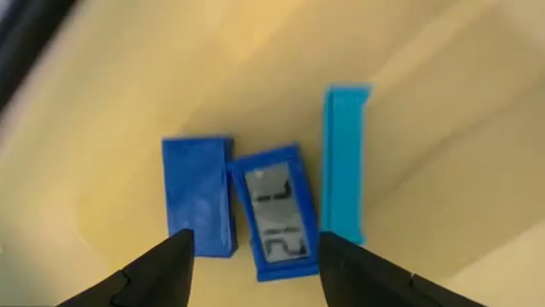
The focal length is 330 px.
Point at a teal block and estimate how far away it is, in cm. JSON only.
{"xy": [344, 163], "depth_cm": 12.7}
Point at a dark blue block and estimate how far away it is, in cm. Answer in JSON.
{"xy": [198, 195], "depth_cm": 16.5}
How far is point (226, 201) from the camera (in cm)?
16.2
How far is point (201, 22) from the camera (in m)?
0.171
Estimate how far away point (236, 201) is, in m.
0.174
